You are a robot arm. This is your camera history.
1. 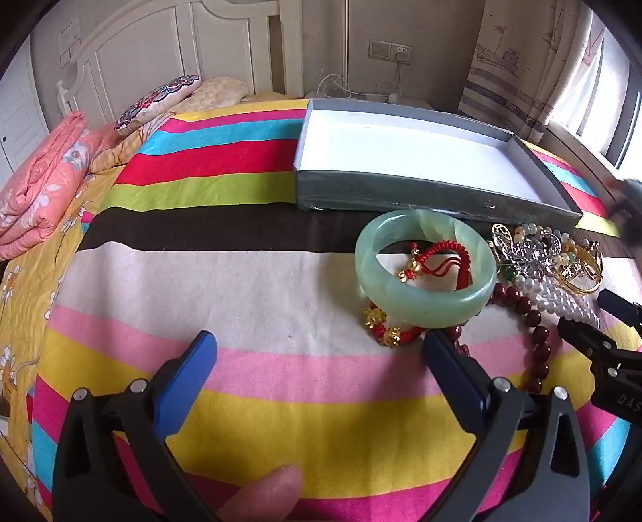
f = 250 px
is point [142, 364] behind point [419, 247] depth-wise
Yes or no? no
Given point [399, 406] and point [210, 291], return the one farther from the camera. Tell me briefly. Point [210, 291] is further away.
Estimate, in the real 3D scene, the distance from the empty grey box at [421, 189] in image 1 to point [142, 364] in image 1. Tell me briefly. Approximately 19.5 cm.
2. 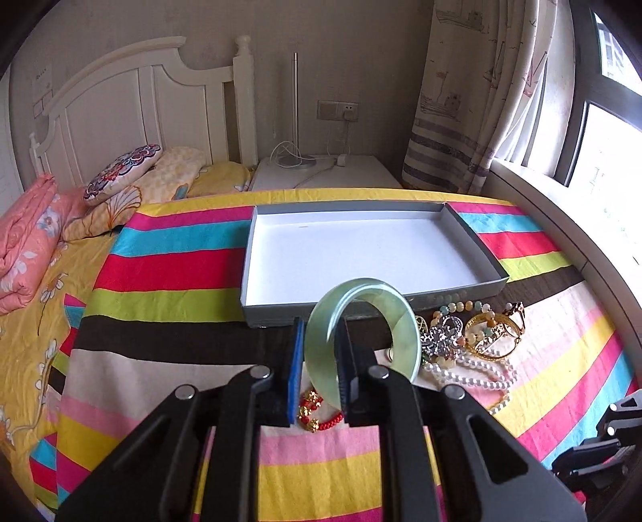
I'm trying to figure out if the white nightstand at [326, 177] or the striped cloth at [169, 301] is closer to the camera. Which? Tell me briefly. The striped cloth sits closer.
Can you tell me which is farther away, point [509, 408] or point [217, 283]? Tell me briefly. Point [217, 283], I'd say.
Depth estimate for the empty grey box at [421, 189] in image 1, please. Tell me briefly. The camera is 14.3 cm from the empty grey box at [421, 189] in image 1.
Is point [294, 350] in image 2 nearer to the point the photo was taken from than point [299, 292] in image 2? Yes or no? yes
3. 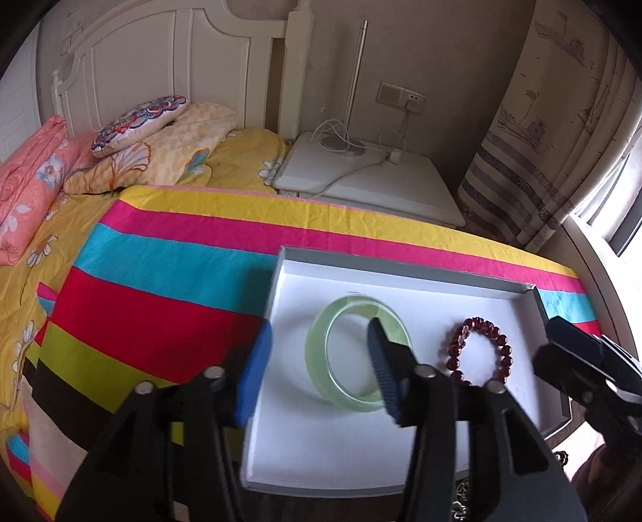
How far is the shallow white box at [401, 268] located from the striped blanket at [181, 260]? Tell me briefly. Just about 19.8 cm.
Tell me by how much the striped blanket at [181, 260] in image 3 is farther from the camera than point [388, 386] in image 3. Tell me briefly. Approximately 12.2 cm.
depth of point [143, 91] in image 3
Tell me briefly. That's 63.1 cm.
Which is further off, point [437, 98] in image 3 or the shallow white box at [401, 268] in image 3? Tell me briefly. That's point [437, 98] in image 3.
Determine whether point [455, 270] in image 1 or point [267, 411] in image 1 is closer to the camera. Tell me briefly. Point [267, 411] in image 1, I think.
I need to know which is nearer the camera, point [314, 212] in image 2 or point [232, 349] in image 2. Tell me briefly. It's point [232, 349] in image 2.
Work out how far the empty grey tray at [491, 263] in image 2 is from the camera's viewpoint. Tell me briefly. The depth is 25.1 cm.
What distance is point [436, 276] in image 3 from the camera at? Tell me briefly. Somewhere near 20.6 cm.
